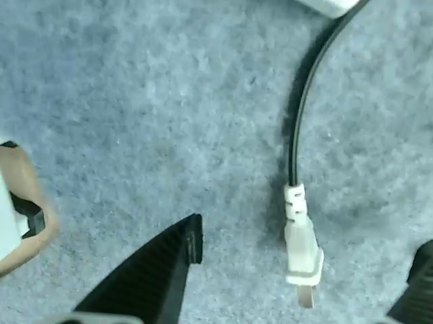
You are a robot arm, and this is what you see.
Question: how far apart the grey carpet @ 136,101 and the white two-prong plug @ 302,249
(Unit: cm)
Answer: 9.6

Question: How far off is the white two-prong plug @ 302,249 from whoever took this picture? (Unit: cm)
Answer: 13.3

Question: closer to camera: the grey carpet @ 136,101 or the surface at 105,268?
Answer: grey carpet @ 136,101

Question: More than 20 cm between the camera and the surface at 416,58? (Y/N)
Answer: N

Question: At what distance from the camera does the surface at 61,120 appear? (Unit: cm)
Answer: 13.8

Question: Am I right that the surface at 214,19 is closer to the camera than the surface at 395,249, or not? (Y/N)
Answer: Y

